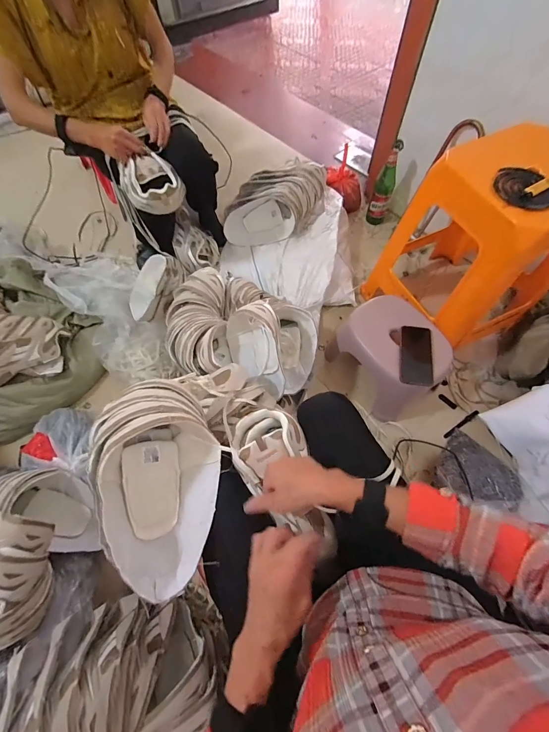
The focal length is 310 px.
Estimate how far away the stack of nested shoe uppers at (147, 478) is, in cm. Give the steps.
Endpoints: (154, 379), (154, 603)
Actual span ≈ 32.6 cm
Span in pixels = 603 - 379 = 224 px
Distance = focal length · actual span / span in pixels = 310 · 32.6 / 224 = 45.1 cm
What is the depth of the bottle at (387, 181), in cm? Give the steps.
Endpoints: (399, 139), (372, 224)
Actual span ≈ 32.8 cm
Span in pixels = √((399 - 372)² + (224 - 139)²) = 89 px
Distance = focal length · actual span / span in pixels = 310 · 32.8 / 89 = 114.2 cm
